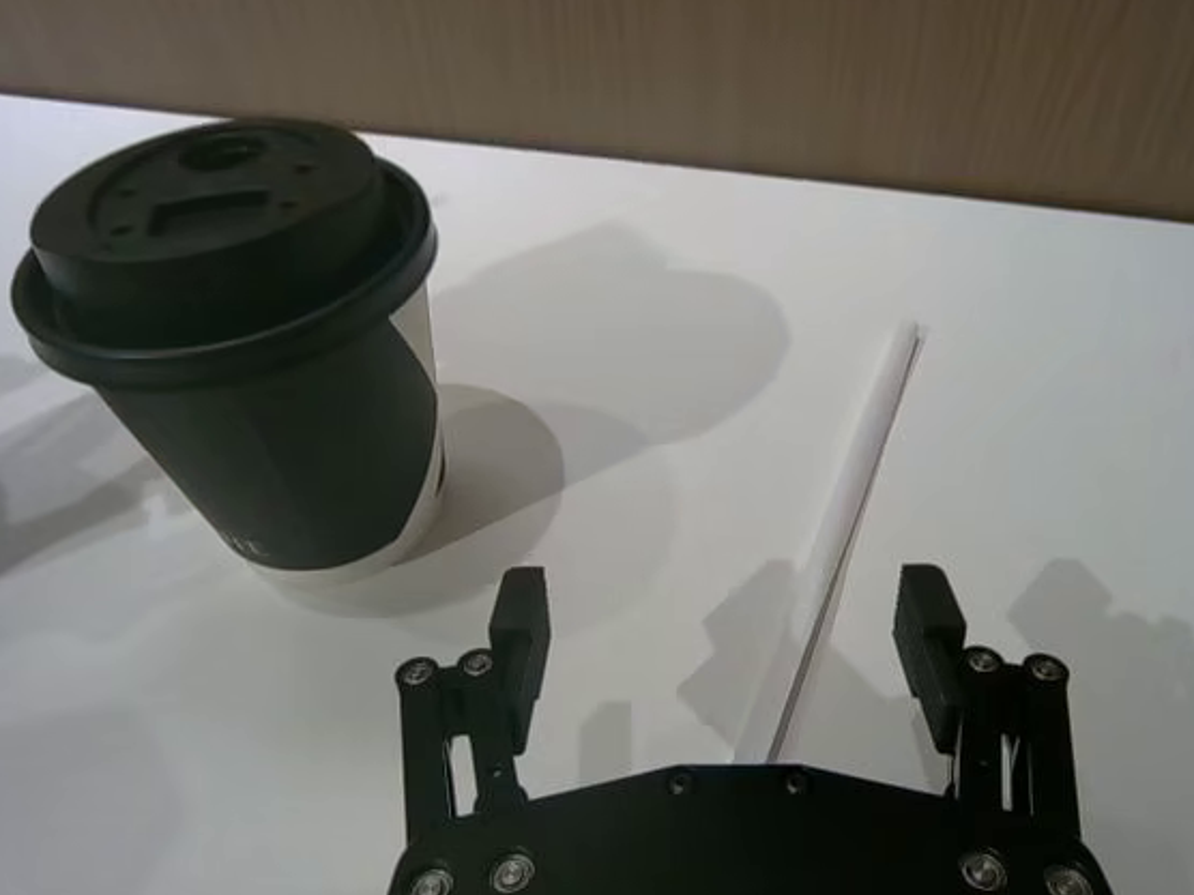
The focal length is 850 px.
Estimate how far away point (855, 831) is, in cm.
10.5
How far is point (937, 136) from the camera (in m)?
0.381
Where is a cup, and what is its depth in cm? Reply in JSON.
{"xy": [224, 275], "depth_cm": 16.5}
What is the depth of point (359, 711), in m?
0.210
